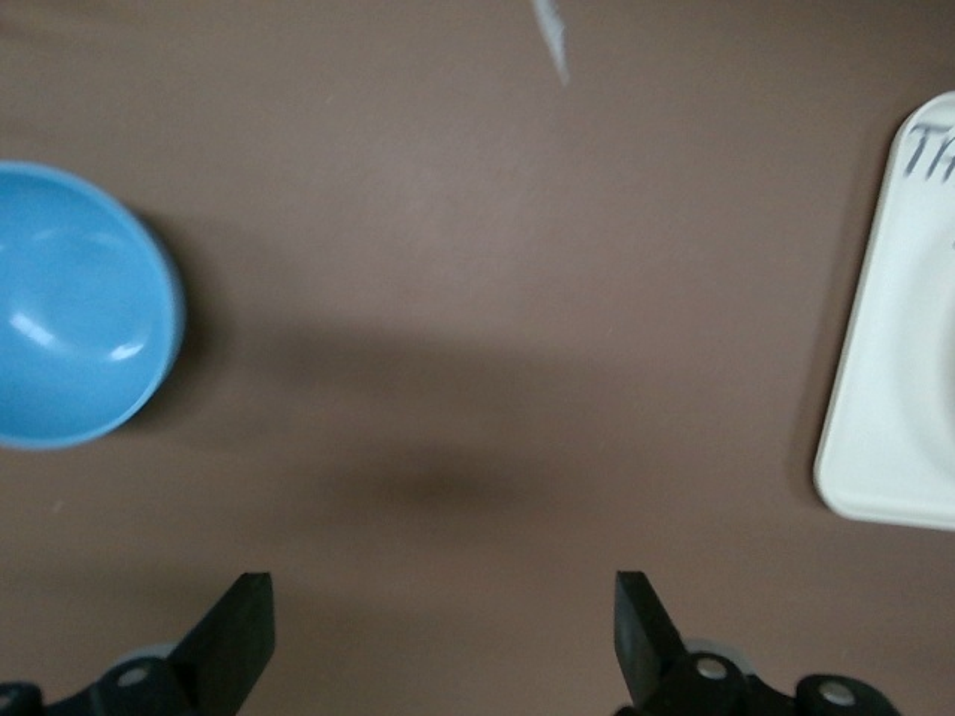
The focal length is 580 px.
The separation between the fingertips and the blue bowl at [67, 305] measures 283 mm.
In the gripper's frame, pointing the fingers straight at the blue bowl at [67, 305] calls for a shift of 219 mm to the left and 81 mm up.
